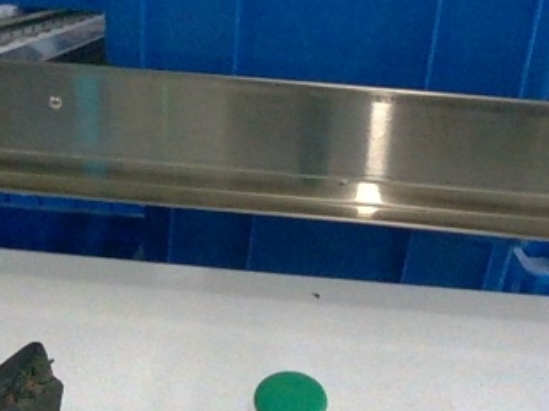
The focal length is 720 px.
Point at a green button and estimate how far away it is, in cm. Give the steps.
Pixel: (290, 397)
Edge pixels: (255, 401), (327, 401)
Span in the image = 327 - 255 = 72 px
Actual span ≈ 3.7 cm
Depth = focal length * actual span / span in the image = 720 * 3.7 / 72 = 37.0 cm
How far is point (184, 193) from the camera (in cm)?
51.0
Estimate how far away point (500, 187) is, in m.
0.49
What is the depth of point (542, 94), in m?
0.50
